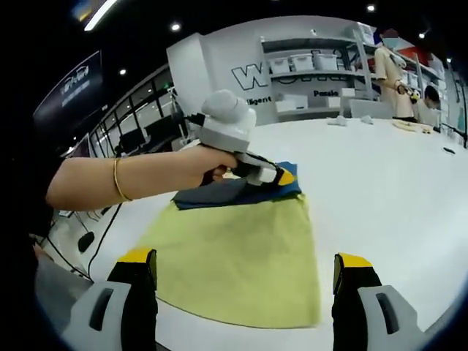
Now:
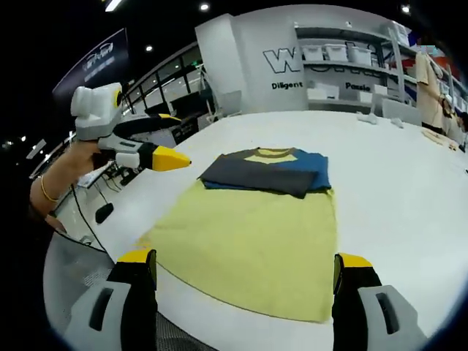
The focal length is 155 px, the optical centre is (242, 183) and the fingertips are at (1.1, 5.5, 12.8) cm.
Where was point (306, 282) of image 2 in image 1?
[286, 290]
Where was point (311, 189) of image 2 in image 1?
[282, 196]
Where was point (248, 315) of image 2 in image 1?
[233, 329]
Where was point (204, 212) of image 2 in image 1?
[179, 232]
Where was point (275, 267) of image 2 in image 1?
[252, 278]
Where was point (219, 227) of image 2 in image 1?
[194, 245]
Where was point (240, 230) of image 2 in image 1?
[216, 246]
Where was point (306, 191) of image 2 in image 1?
[278, 199]
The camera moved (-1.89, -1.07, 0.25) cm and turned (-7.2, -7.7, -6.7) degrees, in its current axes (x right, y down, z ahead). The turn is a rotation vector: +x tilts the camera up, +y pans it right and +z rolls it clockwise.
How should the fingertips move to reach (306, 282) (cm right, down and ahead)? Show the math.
In image 1: (286, 290)
Lens distortion: too large to triangulate
Depth: about 15.8 cm
Right of the camera: about 8.4 cm
Down from the camera: about 12.9 cm
From the fingertips = (right, down, depth) - fingertips = (8.4, 12.9, 15.8) - (1.1, 5.5, 12.8) = (7.3, 7.4, 3.0) cm
Would the fingertips close on that exact spot? no
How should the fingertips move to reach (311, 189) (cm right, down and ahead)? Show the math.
In image 1: (282, 196)
Lens distortion: small
Corrected for the turn = (282, 196) rotated by (7.2, 7.7, 6.7) degrees = (304, 183)
Disparity in x = 304 - 311 = -7 px, too small to triangulate
Depth: about 29.4 cm
Right of the camera: about 14.2 cm
Down from the camera: about 1.3 cm
From the fingertips = (right, down, depth) - fingertips = (14.2, 1.3, 29.4) - (1.1, 5.5, 12.8) = (13.1, -4.2, 16.6) cm
Would the fingertips close on that exact spot? no
